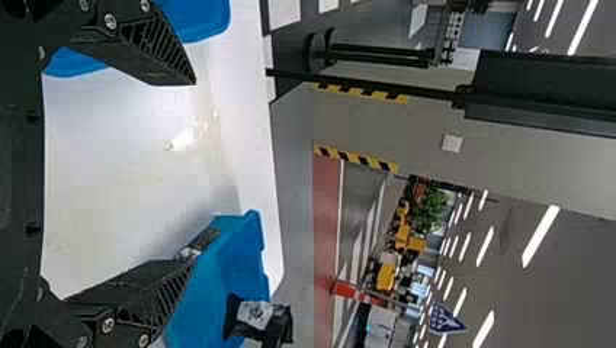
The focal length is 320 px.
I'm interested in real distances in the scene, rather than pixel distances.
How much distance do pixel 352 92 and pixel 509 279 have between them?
177.15 inches

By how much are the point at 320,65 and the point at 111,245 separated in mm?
2446

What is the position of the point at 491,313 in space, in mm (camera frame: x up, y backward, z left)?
(-2400, -5277, -3107)

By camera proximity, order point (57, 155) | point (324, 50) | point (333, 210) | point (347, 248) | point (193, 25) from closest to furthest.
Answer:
1. point (57, 155)
2. point (193, 25)
3. point (324, 50)
4. point (333, 210)
5. point (347, 248)

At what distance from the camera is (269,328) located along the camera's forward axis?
585 mm

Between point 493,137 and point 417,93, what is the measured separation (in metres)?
1.013

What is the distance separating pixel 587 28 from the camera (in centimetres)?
453.5

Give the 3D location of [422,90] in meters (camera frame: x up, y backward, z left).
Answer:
(0.401, -1.521, -0.551)

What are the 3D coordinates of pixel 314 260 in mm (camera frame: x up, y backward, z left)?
(-1089, -3902, -76)

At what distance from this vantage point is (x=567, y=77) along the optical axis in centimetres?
131.6

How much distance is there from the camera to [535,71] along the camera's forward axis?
1.357m

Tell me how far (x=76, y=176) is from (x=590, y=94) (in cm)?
174.3

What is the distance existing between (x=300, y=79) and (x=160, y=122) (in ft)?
4.705

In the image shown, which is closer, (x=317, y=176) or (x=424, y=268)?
(x=317, y=176)

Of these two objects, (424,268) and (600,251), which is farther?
(424,268)

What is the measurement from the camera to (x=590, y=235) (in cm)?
315.0

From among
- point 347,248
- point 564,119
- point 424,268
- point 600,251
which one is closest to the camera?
point 564,119

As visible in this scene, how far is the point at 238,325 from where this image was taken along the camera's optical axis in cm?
60.3

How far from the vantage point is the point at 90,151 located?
35.4 cm

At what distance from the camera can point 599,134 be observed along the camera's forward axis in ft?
4.622

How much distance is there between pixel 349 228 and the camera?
16.939 feet

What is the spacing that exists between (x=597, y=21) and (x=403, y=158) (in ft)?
13.493

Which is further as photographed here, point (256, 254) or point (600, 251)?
point (600, 251)
